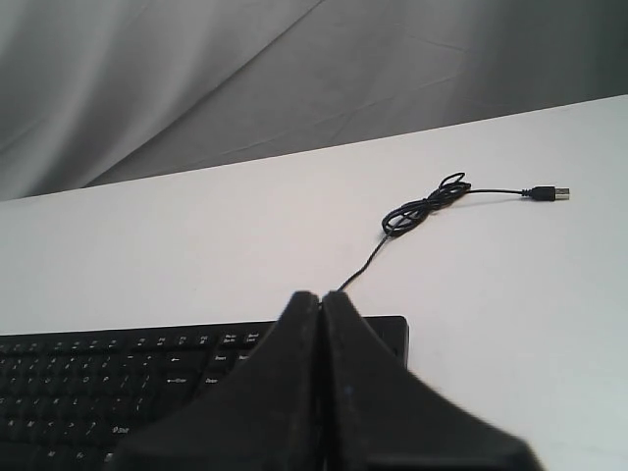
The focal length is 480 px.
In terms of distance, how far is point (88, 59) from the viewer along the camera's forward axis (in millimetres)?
1134

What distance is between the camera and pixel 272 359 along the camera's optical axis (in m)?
0.082

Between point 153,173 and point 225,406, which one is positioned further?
point 153,173

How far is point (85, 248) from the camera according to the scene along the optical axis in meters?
0.640

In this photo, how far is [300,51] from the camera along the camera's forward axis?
1123mm

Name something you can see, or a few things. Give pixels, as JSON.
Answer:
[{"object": "cable", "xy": [421, 208]}]

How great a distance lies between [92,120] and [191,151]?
0.249 meters

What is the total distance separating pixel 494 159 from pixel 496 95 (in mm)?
583

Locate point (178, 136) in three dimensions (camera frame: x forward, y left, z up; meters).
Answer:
(1.246, 0.346, 0.202)

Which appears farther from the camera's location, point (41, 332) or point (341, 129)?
point (341, 129)

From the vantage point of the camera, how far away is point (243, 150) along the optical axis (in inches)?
49.69

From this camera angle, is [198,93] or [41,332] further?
[198,93]

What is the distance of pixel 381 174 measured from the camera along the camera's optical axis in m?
0.605

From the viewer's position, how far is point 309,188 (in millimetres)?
623

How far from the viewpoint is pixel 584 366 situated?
12.17 inches

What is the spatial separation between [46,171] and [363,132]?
0.835 meters

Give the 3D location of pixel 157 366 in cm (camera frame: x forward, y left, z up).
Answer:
(37.4, 11.9, -11.6)

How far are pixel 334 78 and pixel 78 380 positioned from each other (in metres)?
0.919
